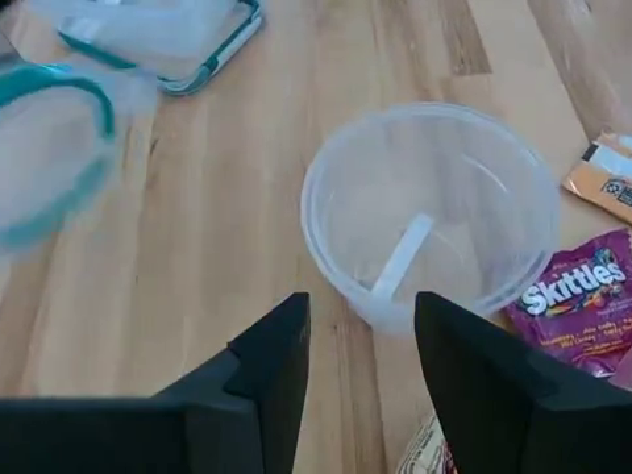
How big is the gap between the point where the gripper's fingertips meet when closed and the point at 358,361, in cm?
14.3

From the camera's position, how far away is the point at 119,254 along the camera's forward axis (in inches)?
11.32

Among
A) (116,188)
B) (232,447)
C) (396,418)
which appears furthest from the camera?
(116,188)

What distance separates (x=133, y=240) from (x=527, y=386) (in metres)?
0.279

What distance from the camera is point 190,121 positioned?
0.335m

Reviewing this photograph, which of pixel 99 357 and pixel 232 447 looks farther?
pixel 99 357

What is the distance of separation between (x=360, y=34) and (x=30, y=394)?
0.353 meters

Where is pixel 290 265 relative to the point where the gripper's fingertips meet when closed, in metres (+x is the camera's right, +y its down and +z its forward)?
(-0.029, -0.002, 0.162)

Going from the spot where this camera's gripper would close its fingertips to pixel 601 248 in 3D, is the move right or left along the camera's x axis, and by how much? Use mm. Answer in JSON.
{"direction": "right", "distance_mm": 153}

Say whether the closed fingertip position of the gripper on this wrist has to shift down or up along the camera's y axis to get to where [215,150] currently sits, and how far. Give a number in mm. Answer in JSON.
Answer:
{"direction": "up", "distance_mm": 84}

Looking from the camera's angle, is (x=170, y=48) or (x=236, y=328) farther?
(x=170, y=48)

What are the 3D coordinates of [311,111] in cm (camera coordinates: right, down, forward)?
(-0.3, -9.6, 32.8)

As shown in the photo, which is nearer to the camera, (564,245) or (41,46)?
(564,245)

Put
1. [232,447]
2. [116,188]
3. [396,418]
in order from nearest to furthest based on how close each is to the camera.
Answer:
[232,447], [396,418], [116,188]

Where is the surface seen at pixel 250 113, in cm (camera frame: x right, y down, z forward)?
(-5.0, -9.6, 33.3)

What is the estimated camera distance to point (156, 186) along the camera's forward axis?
12.19 inches

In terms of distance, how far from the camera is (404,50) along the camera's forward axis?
347mm

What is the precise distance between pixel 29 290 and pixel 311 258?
187 millimetres

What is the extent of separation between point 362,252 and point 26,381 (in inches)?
8.48

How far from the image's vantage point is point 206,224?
0.292 meters

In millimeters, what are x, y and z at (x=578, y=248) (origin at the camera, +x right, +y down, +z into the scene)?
(153, 7, 243)

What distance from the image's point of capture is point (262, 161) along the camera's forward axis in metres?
0.310

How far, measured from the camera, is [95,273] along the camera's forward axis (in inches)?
11.15

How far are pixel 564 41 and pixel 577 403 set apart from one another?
36.8 centimetres

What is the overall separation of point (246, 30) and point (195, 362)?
0.272 metres

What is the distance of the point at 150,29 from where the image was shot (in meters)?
0.375

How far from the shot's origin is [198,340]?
0.256 m
